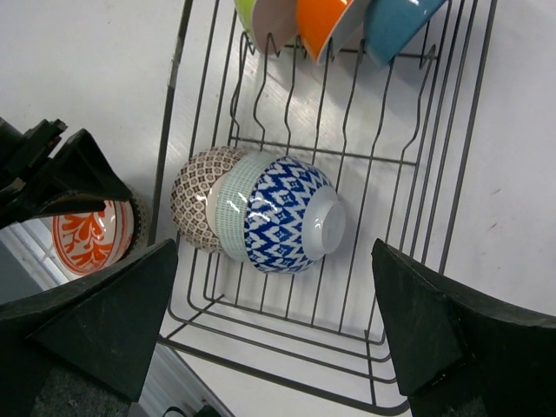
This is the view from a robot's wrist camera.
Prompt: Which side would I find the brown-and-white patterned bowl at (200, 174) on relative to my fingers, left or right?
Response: Left, that's it.

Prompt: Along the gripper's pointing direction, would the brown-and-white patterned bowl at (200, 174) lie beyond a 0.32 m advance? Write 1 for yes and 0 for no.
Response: 0

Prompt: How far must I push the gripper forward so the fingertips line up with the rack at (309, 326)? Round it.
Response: Something like 6 cm.

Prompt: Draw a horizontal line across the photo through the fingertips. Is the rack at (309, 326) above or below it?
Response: The rack at (309, 326) appears below the fingertips in the photo.

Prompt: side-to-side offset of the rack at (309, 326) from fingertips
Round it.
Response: Maybe 3 cm right.

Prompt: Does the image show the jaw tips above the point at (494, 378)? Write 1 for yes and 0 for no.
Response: 1.

